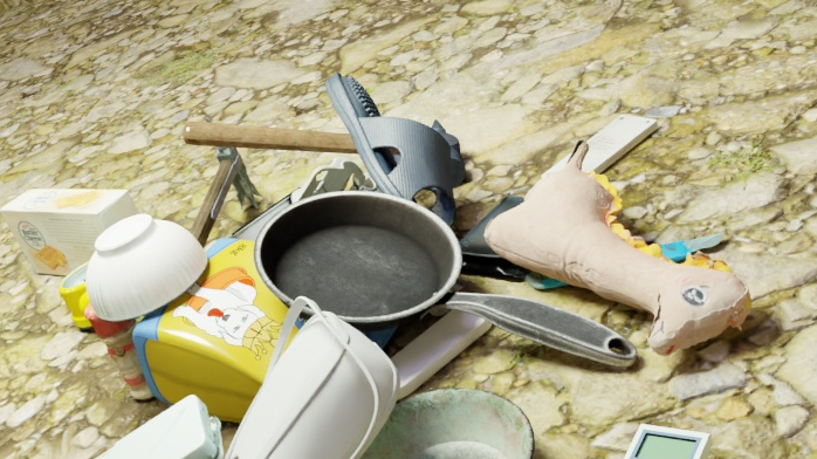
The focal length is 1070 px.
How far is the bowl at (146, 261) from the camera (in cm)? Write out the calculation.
Edges: (86, 265), (207, 265)
Actual size across the line of sight ≈ 11.3 cm
Apparent size = 207 − 86 = 121 px
Distance = focal length × actual size ÷ apparent size = 1070 × 11.3 ÷ 121 = 99.9 cm
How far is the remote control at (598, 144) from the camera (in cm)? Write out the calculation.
Edges: (547, 172), (656, 120)
Actual size across the line of sight ≈ 12.9 cm
Apparent size = √((656 − 547)² + (172 − 120)²) = 121 px
Distance = focal length × actual size ÷ apparent size = 1070 × 12.9 ÷ 121 = 114.1 cm
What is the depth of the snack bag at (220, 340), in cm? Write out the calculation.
Edges: (230, 237), (172, 402)
Actual size across the line of sight ≈ 16.2 cm
Apparent size = √((230 − 172)² + (402 − 237)²) = 175 px
Distance = focal length × actual size ÷ apparent size = 1070 × 16.2 ÷ 175 = 99.1 cm
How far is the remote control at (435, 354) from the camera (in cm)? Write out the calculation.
Edges: (395, 397), (488, 321)
Actual size across the line of sight ≈ 10.6 cm
Apparent size = √((488 − 395)² + (397 − 321)²) = 120 px
Distance = focal length × actual size ÷ apparent size = 1070 × 10.6 ÷ 120 = 94.5 cm
